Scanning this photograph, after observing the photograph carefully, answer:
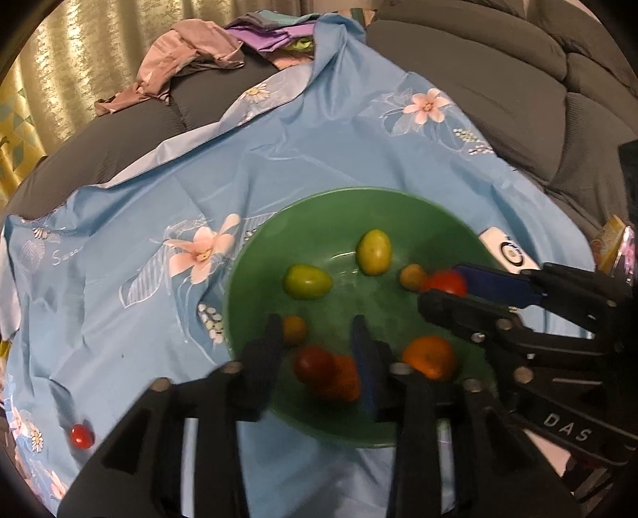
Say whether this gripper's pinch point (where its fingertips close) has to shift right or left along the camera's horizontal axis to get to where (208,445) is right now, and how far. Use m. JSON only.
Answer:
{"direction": "left", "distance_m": 0.028}

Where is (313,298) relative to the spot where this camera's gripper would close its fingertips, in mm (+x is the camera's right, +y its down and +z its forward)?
(-6, 1, 97)

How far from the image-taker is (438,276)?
0.412 ft

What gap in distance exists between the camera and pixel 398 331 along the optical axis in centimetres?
21.0

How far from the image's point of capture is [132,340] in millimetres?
211

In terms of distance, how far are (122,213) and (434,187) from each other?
1.884 feet

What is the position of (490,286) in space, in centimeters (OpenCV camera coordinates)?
(9.7, 1.5, 11.5)

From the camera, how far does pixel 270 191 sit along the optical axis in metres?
0.34

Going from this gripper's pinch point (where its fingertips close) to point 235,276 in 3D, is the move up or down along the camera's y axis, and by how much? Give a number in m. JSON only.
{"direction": "up", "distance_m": 0.023}

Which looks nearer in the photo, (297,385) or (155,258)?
(297,385)

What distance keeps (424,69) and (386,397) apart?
0.72 m

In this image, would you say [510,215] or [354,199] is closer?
[354,199]

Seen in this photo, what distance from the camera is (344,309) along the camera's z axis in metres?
0.23

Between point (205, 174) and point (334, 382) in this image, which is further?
point (205, 174)

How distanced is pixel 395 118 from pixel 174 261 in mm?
532

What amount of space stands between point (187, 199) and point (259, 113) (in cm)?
26.8

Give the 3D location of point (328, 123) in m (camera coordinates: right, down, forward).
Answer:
(0.020, -0.316, 0.502)

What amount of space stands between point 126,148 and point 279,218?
17.33 inches

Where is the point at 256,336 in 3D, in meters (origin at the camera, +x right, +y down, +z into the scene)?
(-0.047, 0.057, 0.173)

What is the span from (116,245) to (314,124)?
468 mm

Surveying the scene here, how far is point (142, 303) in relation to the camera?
0.23 metres

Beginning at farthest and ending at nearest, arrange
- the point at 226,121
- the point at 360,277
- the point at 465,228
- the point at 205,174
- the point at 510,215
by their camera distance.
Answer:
1. the point at 226,121
2. the point at 205,174
3. the point at 510,215
4. the point at 360,277
5. the point at 465,228

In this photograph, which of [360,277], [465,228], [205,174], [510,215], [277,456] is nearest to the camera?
[277,456]

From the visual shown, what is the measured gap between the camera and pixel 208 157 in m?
0.42

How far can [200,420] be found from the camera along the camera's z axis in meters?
0.05

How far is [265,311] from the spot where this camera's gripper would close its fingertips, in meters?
0.09

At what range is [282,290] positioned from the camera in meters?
0.23
